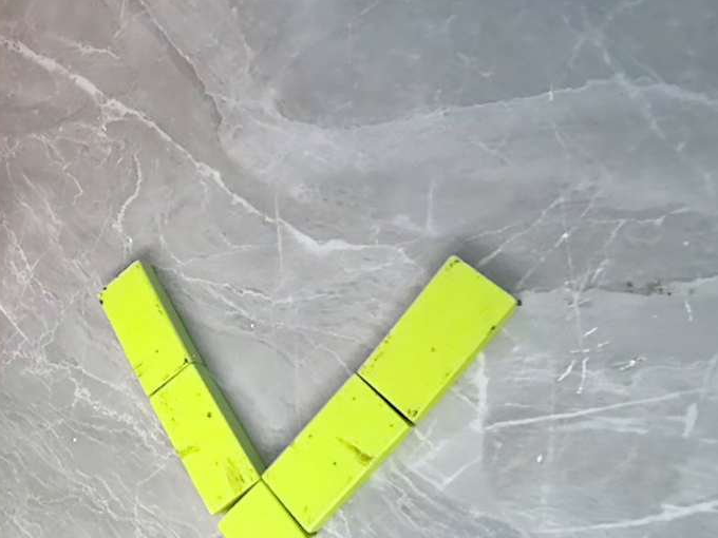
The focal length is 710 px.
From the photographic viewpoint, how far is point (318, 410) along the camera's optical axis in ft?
1.094

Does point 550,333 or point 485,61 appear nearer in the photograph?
point 550,333

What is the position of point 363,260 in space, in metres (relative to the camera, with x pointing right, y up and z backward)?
(-0.001, 0.004, -0.344)

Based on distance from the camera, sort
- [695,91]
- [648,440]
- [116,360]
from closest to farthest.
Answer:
[648,440] < [695,91] < [116,360]

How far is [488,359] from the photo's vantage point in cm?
32.3

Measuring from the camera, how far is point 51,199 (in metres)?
0.396

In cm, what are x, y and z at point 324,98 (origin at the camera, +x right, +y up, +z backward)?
(-2.0, 7.8, -36.7)

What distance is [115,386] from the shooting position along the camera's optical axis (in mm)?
360

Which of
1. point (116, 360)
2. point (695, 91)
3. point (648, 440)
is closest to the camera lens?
point (648, 440)

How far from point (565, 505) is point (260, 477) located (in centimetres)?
11.7

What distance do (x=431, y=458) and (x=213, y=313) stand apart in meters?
0.118

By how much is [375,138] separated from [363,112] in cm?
1.4

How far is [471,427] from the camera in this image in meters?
0.319

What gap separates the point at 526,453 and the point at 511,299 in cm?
5.7

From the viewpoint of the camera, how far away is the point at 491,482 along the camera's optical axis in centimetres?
31.3

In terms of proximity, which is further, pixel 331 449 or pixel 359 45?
pixel 359 45

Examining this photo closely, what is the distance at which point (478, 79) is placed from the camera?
351 mm

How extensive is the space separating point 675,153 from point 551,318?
0.072 meters

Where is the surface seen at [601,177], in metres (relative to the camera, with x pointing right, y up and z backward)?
(0.088, 0.033, -0.330)

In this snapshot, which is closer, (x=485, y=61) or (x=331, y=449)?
(x=331, y=449)

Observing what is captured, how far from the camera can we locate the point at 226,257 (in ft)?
1.181

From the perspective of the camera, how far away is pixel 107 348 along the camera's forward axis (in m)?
0.366

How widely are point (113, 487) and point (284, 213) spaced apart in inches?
6.24
